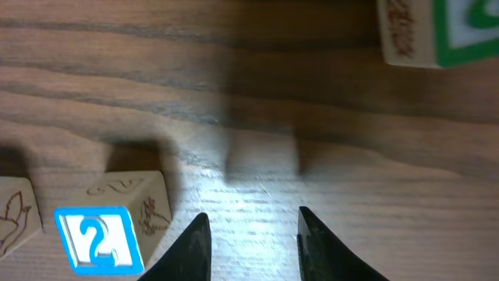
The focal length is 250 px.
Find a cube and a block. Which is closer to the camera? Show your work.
Cube: pixel (19, 215), depth ≈ 11.8 cm
Block: pixel (113, 219), depth ≈ 9.0 cm
Compare the depths: 9.0 < 11.8
Answer: block
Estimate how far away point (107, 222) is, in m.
0.090
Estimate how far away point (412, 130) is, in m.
0.100
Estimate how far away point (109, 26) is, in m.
0.098
